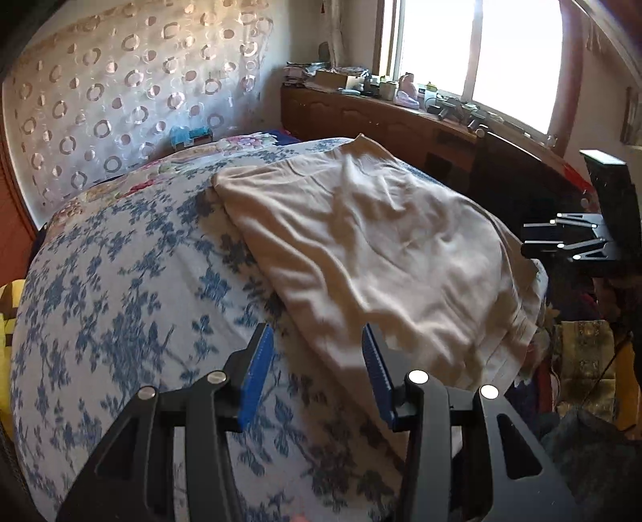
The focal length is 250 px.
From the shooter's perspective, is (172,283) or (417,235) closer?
(172,283)

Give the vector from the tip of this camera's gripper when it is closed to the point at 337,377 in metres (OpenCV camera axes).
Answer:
(0.012, 0.036, 0.015)

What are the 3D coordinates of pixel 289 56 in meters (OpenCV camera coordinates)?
(-0.265, -1.878, 1.593)

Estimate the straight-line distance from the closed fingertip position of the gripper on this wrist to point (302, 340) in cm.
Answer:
4.3

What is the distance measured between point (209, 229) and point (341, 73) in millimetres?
1808

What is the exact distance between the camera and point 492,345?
0.518 feet

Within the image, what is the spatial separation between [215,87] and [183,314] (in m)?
2.053

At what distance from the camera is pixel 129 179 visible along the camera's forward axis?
0.915 metres

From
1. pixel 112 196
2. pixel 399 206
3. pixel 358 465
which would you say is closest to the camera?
pixel 358 465

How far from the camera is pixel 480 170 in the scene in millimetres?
657

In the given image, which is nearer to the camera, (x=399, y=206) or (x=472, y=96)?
(x=399, y=206)

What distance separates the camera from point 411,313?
15.6cm

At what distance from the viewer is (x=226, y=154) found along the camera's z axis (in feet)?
3.547

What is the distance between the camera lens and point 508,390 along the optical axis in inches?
5.41

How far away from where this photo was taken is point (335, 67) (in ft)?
5.089

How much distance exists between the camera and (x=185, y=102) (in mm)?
1384

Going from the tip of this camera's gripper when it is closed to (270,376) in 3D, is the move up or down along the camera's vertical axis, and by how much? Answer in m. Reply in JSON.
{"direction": "down", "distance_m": 0.038}

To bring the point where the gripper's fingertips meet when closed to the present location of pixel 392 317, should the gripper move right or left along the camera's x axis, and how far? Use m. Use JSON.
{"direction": "right", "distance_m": 0.048}

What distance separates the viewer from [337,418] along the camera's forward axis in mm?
132

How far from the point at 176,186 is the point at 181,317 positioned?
9.22 inches

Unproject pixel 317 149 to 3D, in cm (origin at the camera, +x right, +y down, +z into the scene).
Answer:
(-0.2, -21.4, 41.8)

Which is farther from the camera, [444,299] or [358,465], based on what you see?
[444,299]

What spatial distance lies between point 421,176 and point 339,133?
143.8cm

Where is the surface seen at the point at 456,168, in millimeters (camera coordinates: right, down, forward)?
(706, -505, 1057)

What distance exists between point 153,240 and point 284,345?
0.190 m

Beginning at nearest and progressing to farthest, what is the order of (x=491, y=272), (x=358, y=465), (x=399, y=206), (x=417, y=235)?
(x=358, y=465) < (x=491, y=272) < (x=417, y=235) < (x=399, y=206)

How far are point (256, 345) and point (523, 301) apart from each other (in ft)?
0.833
